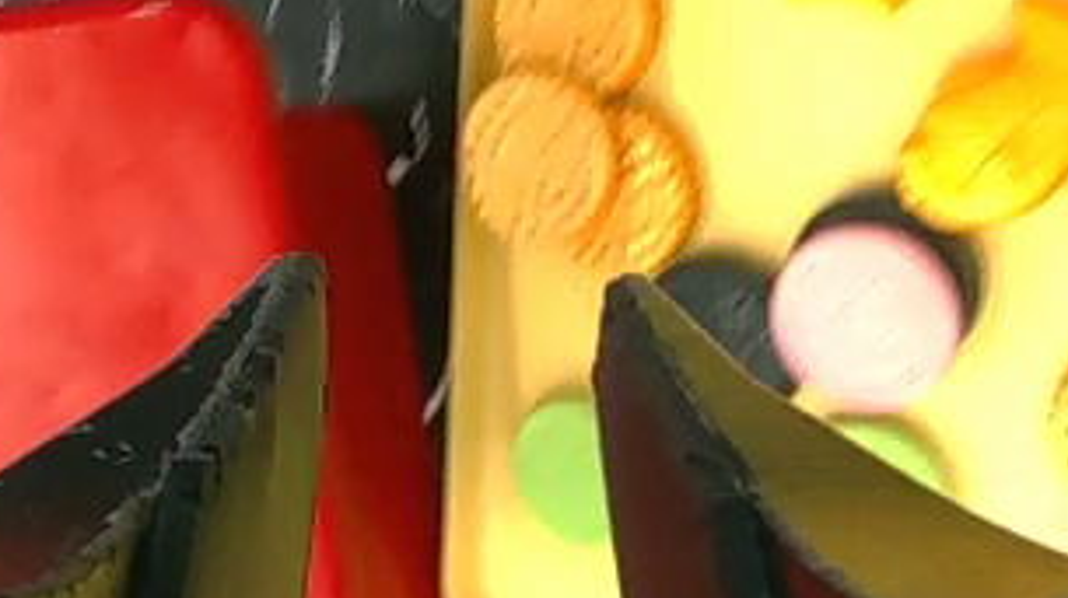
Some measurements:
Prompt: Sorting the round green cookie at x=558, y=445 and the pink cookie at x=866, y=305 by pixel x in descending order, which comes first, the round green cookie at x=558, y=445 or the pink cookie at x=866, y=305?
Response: the pink cookie

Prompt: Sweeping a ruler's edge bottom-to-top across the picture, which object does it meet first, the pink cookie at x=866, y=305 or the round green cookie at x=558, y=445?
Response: the round green cookie

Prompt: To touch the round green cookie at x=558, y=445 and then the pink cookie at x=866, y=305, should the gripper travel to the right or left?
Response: right

